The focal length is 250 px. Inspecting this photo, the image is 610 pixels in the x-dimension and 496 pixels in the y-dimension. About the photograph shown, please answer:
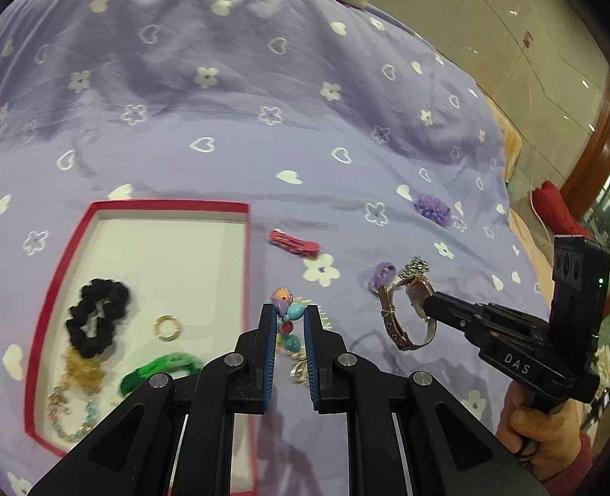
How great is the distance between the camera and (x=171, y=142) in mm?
313

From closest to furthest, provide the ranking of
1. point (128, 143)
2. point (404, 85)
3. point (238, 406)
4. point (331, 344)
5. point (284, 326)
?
point (238, 406) → point (331, 344) → point (284, 326) → point (128, 143) → point (404, 85)

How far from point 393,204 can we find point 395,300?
6.74 inches

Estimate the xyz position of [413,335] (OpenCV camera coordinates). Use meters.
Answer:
(0.127, 0.101, 0.256)

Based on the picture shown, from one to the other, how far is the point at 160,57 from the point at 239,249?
0.36m

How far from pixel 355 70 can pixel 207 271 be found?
18.39 inches

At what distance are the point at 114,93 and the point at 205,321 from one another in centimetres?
39.8

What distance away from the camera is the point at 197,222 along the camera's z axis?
27.3 centimetres

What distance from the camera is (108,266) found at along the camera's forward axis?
0.676 ft

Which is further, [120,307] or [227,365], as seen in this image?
[120,307]

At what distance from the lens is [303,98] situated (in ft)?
1.38

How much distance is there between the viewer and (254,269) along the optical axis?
0.26m

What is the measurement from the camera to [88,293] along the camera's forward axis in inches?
6.52

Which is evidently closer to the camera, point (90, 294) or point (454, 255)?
point (90, 294)

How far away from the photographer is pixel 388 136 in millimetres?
489

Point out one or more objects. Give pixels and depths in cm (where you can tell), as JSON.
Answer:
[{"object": "pink hair clip", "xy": [294, 242], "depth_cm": 28.4}, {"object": "black scrunchie", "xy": [98, 314], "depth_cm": 16.0}, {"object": "red box", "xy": [246, 242], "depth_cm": 25.1}, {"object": "colourful beaded bracelet", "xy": [289, 325]}, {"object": "gold ring", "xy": [167, 327]}, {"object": "bead chain", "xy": [70, 411]}]

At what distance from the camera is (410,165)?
0.52 meters

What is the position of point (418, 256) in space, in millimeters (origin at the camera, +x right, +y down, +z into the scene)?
(168, 12, 339)
